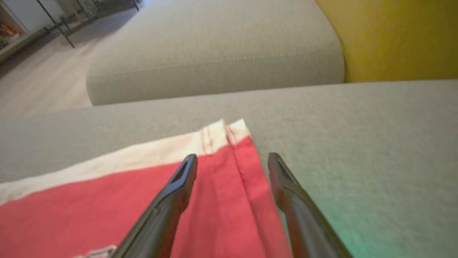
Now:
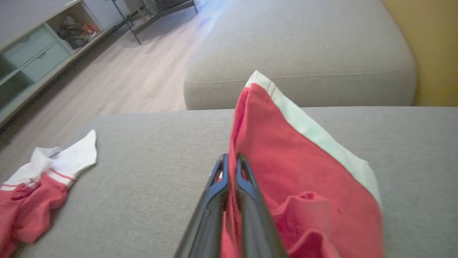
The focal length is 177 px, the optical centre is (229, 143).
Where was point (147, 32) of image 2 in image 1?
[83, 34]
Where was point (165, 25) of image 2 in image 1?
[103, 27]
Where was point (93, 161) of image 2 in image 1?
out of view
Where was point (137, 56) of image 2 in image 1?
[68, 59]
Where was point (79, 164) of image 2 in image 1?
out of view
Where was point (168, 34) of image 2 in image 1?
[106, 36]
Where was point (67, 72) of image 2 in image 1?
out of view
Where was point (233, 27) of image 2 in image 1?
[150, 13]
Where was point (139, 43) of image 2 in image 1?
[73, 46]
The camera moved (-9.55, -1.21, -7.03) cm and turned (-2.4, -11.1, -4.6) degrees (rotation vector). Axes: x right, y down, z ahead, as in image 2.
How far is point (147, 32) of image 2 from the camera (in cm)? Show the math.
In image 1: (83, 34)
Lens distortion: too large to triangulate
Depth ~ 195.6 cm
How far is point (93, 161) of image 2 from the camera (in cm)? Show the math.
In image 1: out of view, so can't triangulate
Depth ~ 28.8 cm
